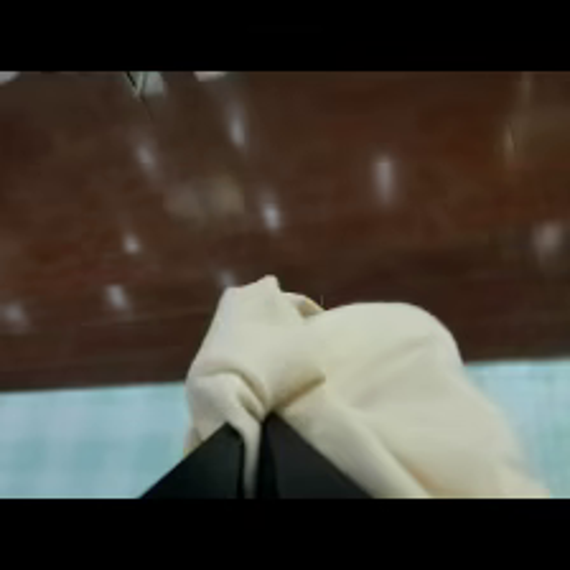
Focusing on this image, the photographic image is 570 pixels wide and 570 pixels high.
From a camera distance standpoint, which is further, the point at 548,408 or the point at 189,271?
the point at 189,271

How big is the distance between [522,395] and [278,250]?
0.311m

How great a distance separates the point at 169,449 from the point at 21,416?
202 millimetres

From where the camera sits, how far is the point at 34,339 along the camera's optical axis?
29.37 inches

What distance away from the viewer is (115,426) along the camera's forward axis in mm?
637

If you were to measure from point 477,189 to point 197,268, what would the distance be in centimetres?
33.8

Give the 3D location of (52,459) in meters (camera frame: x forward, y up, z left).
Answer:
(0.637, -0.156, 0.213)

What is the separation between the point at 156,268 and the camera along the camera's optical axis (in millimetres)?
745

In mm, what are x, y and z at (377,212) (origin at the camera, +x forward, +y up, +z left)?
(681, 122, -152)

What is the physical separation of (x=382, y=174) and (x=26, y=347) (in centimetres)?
49.5

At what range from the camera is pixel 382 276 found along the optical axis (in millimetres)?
636

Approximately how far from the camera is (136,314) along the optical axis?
0.716 m

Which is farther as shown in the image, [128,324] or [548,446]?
[128,324]

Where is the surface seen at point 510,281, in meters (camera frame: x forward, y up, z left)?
(0.588, 0.036, -0.264)

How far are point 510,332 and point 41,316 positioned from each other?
1.832ft

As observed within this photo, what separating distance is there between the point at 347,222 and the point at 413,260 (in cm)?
9.7

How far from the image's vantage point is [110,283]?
0.755 metres

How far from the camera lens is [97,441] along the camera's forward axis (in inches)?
24.88

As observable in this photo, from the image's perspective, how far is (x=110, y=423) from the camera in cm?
64.0

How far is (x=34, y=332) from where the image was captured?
75.4 cm

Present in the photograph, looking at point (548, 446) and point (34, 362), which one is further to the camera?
point (34, 362)
